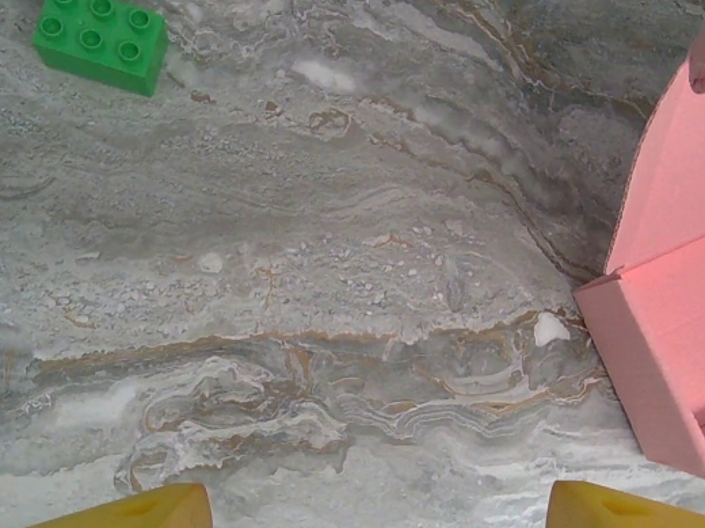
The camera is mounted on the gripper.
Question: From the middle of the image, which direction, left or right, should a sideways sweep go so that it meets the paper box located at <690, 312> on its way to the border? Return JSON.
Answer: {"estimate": "right"}

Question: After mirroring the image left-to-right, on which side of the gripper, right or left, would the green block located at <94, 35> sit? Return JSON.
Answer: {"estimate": "right"}

